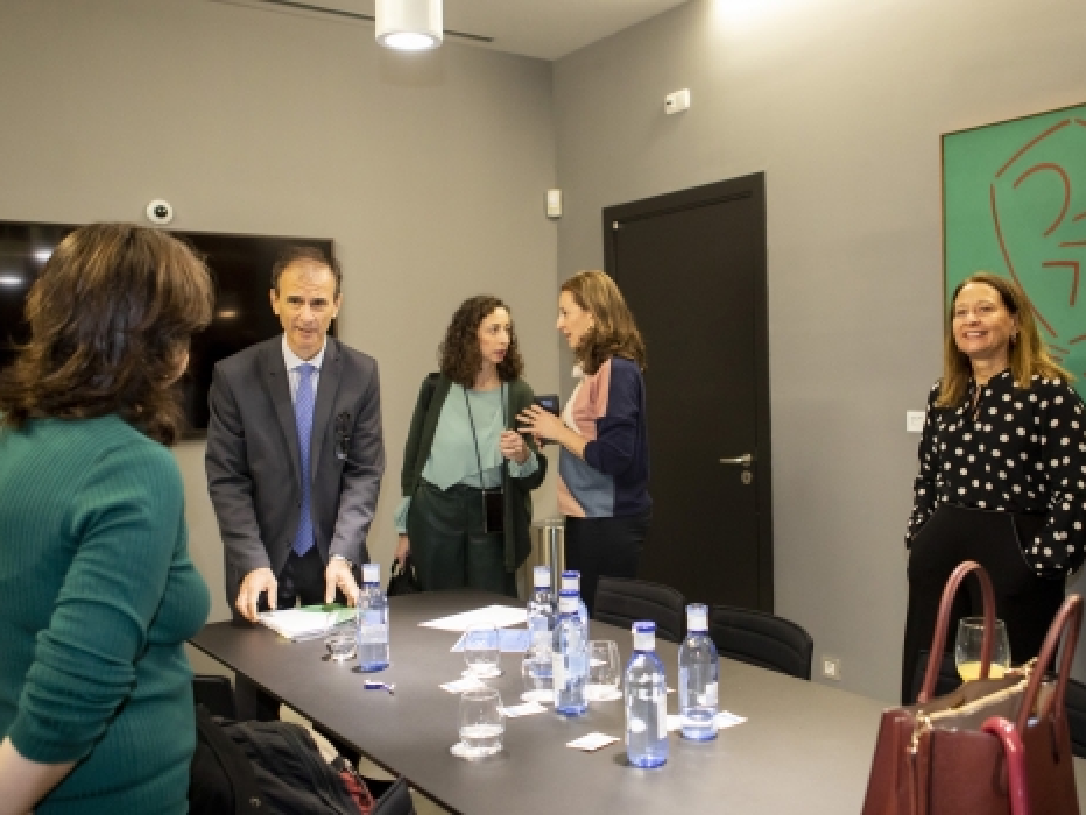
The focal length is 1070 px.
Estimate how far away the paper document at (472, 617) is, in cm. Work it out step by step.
Edge pixels: (418, 625), (527, 612)
True size ~ 30.1 cm
Apparent size = sqrt((527 - 418)**2 + (625 - 612)**2) = 110 px
Depth = focal length * true size / apparent size = 1070 * 30.1 / 110 = 292.8 cm
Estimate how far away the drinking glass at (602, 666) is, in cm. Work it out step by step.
Edge pixels: (604, 639), (604, 701)
True size ~ 13.3 cm
Apparent size = 701 - 639 = 62 px
Depth = focal length * true size / apparent size = 1070 * 13.3 / 62 = 229.5 cm
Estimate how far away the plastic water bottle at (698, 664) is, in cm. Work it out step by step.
Edge pixels: (699, 602), (699, 742)
True size ~ 27.3 cm
Apparent size = 742 - 602 = 140 px
Depth = focal length * true size / apparent size = 1070 * 27.3 / 140 = 208.7 cm
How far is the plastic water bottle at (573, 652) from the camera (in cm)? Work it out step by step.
Edge pixels: (570, 589), (569, 716)
True size ~ 25.1 cm
Apparent size = sqrt((570 - 569)**2 + (716 - 589)**2) = 127 px
Depth = focal length * true size / apparent size = 1070 * 25.1 / 127 = 211.5 cm
